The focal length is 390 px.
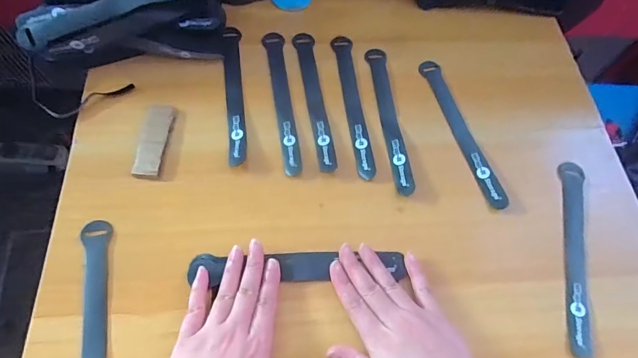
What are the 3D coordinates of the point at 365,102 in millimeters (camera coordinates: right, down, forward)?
(55, -91, 459)

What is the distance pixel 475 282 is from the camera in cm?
36.3

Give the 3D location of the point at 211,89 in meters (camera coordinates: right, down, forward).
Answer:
(-0.127, -0.106, 0.455)

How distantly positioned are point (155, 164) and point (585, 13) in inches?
32.65

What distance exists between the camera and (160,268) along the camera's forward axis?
0.356 meters

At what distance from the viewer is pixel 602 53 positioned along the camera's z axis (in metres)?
1.216

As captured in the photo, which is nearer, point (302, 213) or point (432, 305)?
point (432, 305)

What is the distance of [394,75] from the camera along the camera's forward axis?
481mm

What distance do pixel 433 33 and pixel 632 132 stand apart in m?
0.331

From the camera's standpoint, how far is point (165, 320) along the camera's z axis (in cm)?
33.8

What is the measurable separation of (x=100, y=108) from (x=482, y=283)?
1.447ft

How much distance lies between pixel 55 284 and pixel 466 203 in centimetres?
40.1

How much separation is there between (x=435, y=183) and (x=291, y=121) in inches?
6.83

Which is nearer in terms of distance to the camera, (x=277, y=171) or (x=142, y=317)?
(x=142, y=317)

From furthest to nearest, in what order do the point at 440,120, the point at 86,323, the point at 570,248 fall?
the point at 440,120 → the point at 570,248 → the point at 86,323

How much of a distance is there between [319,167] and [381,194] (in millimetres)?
71

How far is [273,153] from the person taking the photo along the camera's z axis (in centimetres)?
41.7

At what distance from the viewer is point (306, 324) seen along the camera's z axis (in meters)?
0.343

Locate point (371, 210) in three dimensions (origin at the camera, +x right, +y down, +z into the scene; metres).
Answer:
(0.053, 0.032, 0.393)

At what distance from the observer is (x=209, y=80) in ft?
1.510

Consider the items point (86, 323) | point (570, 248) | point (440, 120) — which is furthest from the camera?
point (440, 120)

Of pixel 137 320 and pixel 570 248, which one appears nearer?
pixel 137 320

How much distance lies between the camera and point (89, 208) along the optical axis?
37.7cm
